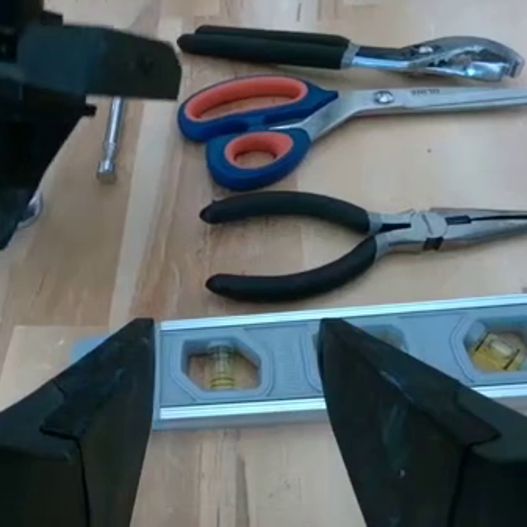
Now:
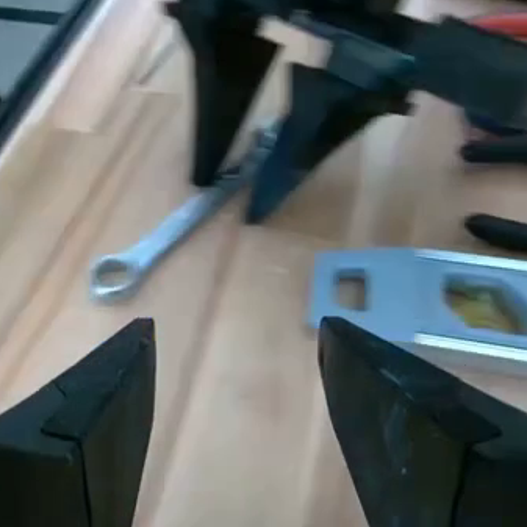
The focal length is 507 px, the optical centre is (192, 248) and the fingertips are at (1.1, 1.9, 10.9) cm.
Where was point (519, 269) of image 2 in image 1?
[249, 323]
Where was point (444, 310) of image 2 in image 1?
[184, 379]
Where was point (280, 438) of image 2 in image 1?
out of view
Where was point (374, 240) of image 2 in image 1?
[132, 319]
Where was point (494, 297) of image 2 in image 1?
[231, 355]
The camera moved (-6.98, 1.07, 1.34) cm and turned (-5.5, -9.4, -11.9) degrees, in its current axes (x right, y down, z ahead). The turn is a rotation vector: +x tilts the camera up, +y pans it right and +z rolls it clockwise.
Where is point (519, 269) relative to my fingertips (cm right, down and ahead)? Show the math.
Match in image 1: (249, 323)
Lens distortion: small
Corrected for the turn = (249, 323) rotated by (5.5, 9.4, 11.9) degrees = (322, 295)
Parallax in x = 322 - 519 = -197 px
Pixels from centre = 322 - 192 = 130 px
Depth = (focal length * move right - pixels from centre * move ahead) / parallax = (507 * (-6.98) - 130 * 1.34) / (-197) = (-3538.86 - 174.2) / (-197) = -3713.06 / (-197) = 18.8 cm
Right of the camera ~ 12.3 cm
Down from the camera ~ 0.8 cm
From the fingertips = (right, down, depth) - fingertips = (12.3, 0.8, 18.8) - (1.1, 1.9, 10.9) = (11.2, -1.1, 7.9) cm
If I closed now, would that point be between the fingertips? no
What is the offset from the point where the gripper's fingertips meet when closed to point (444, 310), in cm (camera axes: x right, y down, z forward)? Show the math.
Match in image 1: (184, 379)
Lens distortion: small
Corrected for the turn = (184, 379) rotated by (5.5, 9.4, 11.9) degrees = (245, 333)
Parallax in x = 245 - 444 = -199 px
Pixels from centre = 245 - 192 = 53 px
Depth = (focal length * move right - pixels from centre * move ahead) / parallax = (507 * (-6.98) - 53 * 1.34) / (-199) = (-3538.86 - 71.02) / (-199) = -3609.88 / (-199) = 18.1 cm
Right of the camera = (x - centre x) * depth / focal length = (444 - 192) * 18.1 / 507 = 9.0 cm
Down from the camera = (y - centre y) * depth / focal length = (310 - 248) * 18.1 / 507 = 2.2 cm
From the fingertips = (right, down, depth) - fingertips = (9.0, 2.2, 18.1) - (1.1, 1.9, 10.9) = (7.9, 0.3, 7.2) cm
If I closed now, would that point be between the fingertips? no
